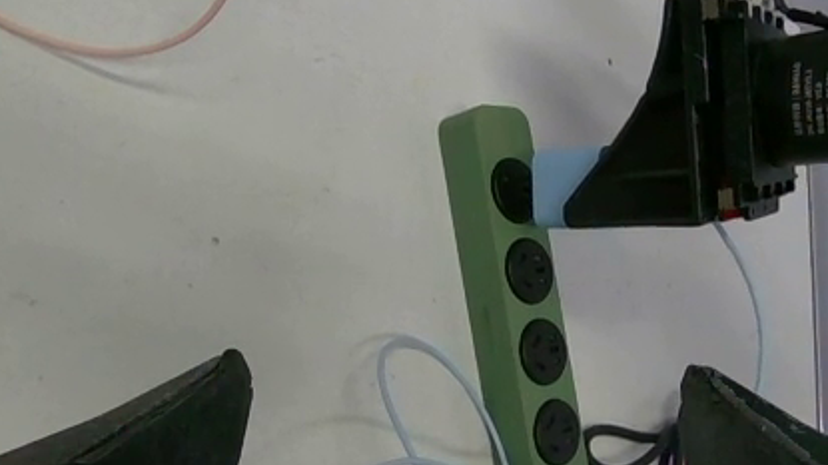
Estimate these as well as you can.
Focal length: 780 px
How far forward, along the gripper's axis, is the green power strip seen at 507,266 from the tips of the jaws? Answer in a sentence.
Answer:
Projected onto the approach axis, the distance from the fingertips to the green power strip seen at 507,266 comes to 19 cm.
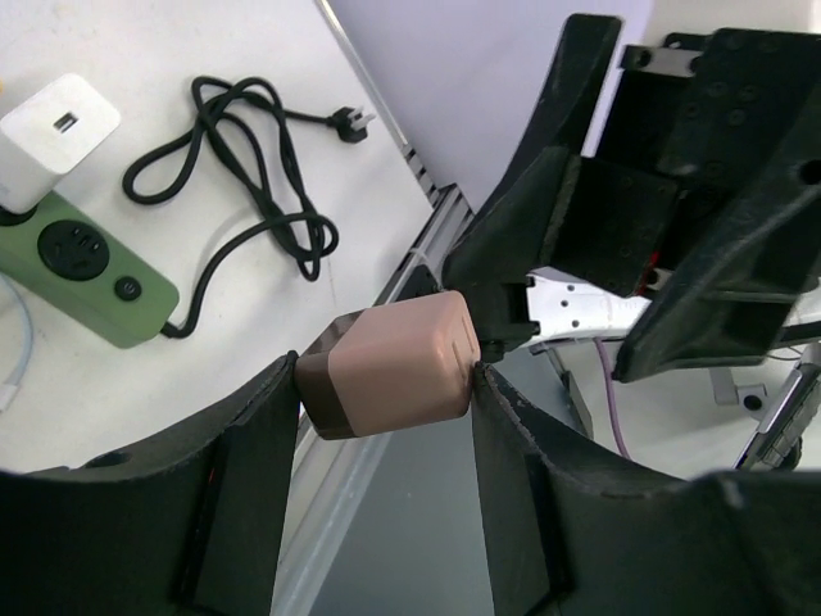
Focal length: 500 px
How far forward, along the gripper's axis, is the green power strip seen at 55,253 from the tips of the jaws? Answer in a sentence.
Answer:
Projected onto the approach axis, the distance from the fingertips to the green power strip seen at 55,253 comes to 12 cm.
